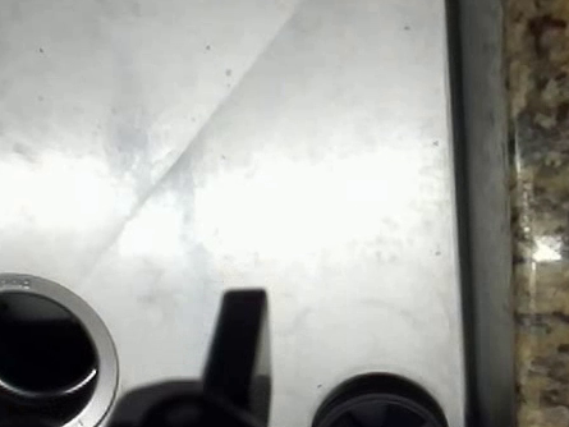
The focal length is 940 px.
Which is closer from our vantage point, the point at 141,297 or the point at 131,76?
the point at 131,76

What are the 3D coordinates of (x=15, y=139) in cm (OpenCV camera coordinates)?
(-14.4, -3.9, 51.9)

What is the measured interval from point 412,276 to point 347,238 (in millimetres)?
43

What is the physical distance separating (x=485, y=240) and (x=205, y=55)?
0.178m

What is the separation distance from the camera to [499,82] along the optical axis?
355mm

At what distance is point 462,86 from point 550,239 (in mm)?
148

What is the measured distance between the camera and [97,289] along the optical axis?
54.1 cm

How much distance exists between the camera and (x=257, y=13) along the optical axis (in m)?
0.490

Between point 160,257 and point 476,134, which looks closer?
point 476,134

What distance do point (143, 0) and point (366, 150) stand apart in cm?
13.9

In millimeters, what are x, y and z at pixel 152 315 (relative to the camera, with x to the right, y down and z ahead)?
(-75, 58, 543)

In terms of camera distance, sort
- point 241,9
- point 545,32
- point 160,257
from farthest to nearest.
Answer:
point 160,257
point 241,9
point 545,32

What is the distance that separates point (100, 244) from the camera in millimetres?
533

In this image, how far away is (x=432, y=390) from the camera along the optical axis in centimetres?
53.7

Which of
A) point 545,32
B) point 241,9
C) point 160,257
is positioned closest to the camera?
point 545,32

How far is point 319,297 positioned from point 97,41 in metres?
0.182

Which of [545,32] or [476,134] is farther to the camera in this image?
[476,134]

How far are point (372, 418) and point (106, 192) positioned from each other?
0.196m

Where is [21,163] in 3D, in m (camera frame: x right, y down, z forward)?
(-0.142, -0.027, 0.523)

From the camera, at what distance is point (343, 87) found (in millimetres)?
497

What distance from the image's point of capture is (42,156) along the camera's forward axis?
521 mm

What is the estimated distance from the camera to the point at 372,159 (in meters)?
0.505

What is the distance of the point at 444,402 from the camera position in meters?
0.538
